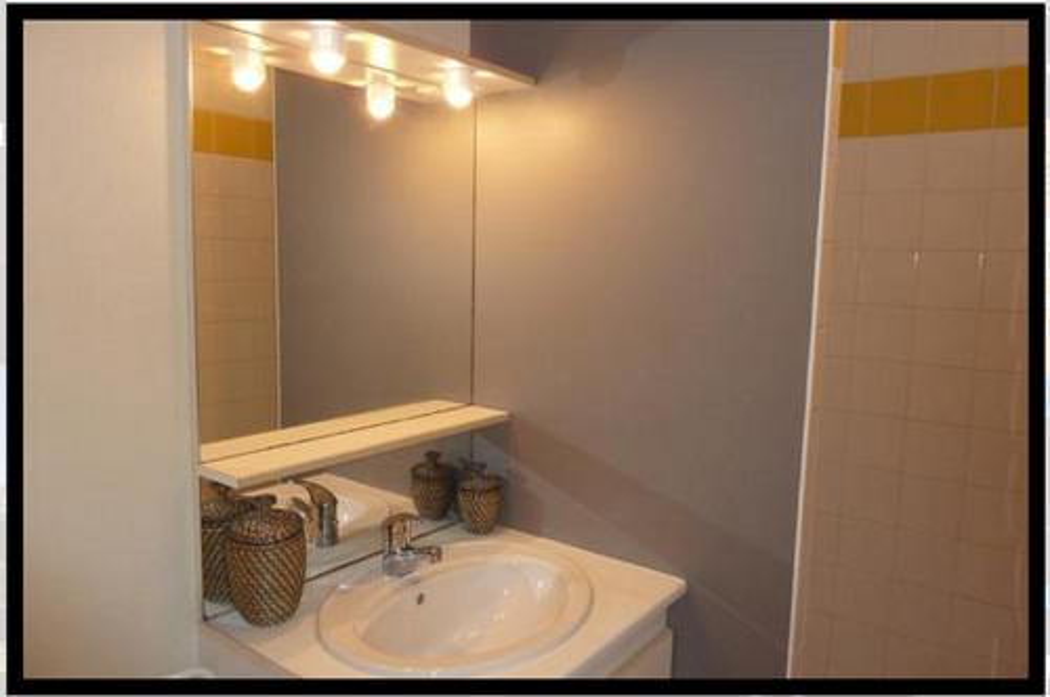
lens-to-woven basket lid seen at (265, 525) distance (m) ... 1.88
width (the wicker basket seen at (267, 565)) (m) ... 0.14
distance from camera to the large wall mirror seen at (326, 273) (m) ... 2.13
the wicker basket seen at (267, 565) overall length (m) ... 0.20
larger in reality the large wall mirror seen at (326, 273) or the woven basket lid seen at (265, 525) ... large wall mirror
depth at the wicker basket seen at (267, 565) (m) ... 1.85
